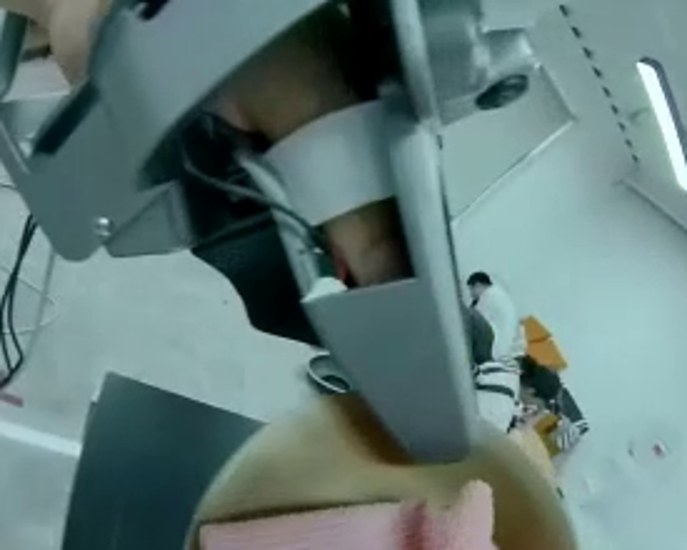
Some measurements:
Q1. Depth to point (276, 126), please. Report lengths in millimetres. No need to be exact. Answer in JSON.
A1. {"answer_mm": 113}

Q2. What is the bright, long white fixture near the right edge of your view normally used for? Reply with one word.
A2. Lighting

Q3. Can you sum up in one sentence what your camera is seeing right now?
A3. A grey gripper mechanism, with part of a person's hand visible, is over a round tan object with a pink cloth-like item, in a pale room with people in the background.

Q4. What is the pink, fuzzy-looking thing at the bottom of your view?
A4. It looks like a piece of soft pink fabric, possibly a towel.

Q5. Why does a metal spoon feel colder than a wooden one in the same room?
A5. Metal conducts heat away from your hand faster than wood does.

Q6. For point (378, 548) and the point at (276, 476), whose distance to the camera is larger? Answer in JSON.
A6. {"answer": "point at (276, 476)"}

